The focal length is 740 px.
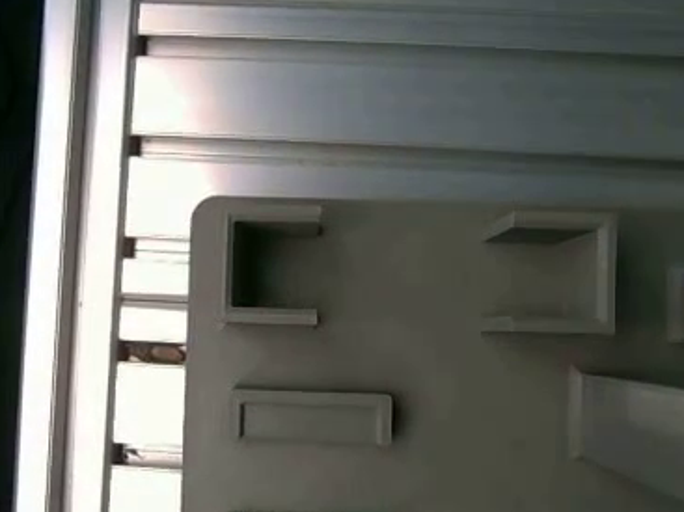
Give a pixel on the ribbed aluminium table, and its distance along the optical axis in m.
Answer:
(463,26), 0.296 m

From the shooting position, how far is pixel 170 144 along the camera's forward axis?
0.287 meters

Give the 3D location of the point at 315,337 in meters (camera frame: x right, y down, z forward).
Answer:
(-0.010, 0.031, 0.274)

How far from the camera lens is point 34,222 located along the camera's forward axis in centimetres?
27.8

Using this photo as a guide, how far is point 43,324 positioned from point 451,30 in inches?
7.65

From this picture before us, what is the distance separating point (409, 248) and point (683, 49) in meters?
0.130

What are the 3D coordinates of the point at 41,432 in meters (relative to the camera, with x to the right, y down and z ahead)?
(-0.115, 0.068, 0.270)

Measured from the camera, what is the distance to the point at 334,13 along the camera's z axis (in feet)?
0.965

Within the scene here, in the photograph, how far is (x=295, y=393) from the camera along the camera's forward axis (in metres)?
0.262

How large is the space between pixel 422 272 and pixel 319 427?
6.8 centimetres

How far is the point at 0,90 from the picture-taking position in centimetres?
111.7

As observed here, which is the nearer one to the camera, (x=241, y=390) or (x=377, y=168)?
(x=241, y=390)

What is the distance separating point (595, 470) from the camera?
0.276 m

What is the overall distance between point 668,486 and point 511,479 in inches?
2.94

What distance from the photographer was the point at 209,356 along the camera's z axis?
27.1cm

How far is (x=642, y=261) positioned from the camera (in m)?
0.284

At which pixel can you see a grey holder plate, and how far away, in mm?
(444, 401), 274 mm

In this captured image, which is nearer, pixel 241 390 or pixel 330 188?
pixel 241 390
